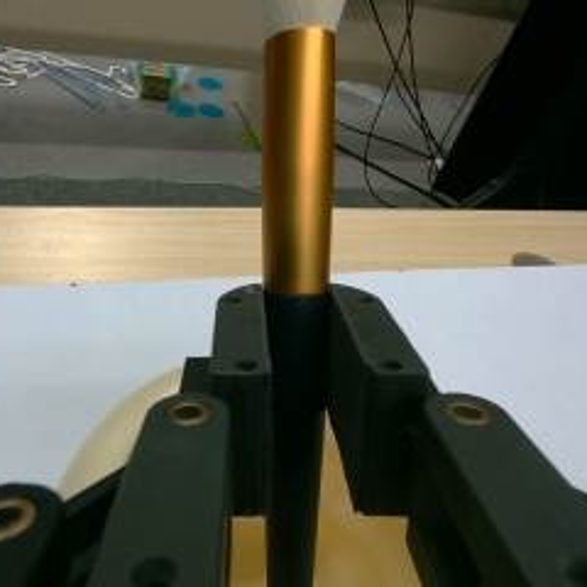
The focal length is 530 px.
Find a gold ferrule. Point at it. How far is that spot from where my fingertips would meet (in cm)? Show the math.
Where the fingertips would meet: pixel (297, 328), depth ≈ 11.4 cm
Gold ferrule: pixel (299, 50), depth ≈ 8.4 cm
Ahead = object depth - fingertip depth = 8.4 - 11.4 = -3.0 cm
Right of the fingertips ≈ -0.2 cm
Down from the fingertips ≈ -4.6 cm
Distance = √(ahead² + right² + down²) = √((-3.0)² + (-0.2)² + (-4.6)²) = 5.5 cm
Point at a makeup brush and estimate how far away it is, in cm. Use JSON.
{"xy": [299, 99], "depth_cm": 8.4}
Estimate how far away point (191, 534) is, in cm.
5.0
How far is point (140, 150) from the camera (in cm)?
172.9
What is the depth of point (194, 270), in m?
0.34
